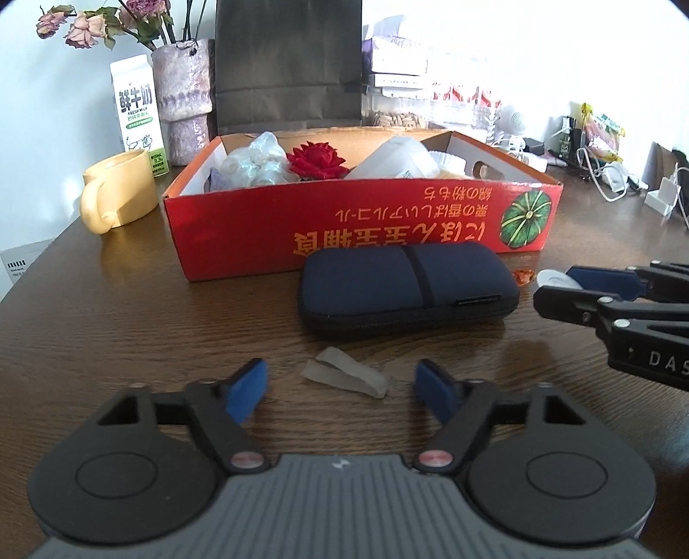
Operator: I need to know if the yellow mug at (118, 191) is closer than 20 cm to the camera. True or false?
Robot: False.
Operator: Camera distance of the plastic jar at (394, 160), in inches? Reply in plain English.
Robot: The depth of the plastic jar at (394, 160) is 9.9 in.
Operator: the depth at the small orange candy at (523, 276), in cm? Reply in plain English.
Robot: The small orange candy at (523, 276) is at a depth of 22.0 cm.
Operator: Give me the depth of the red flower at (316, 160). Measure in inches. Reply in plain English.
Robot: Seen from the camera, the red flower at (316, 160) lies at a depth of 10.4 in.
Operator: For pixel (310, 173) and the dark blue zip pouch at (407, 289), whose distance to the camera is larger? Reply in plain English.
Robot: Depth comparison of pixel (310, 173) and the dark blue zip pouch at (407, 289): the farther is pixel (310, 173).
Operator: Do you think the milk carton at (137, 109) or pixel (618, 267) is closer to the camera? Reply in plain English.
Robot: Between the milk carton at (137, 109) and pixel (618, 267), the one that comes first in depth is pixel (618, 267).
